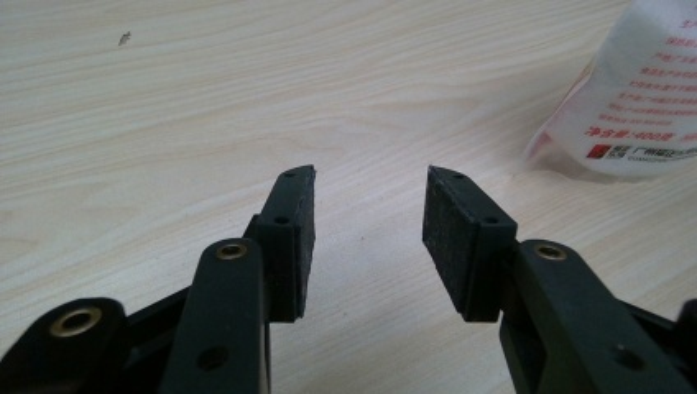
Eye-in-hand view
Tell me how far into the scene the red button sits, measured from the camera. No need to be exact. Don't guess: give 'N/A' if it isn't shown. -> N/A
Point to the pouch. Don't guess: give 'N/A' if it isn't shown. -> <632, 105>
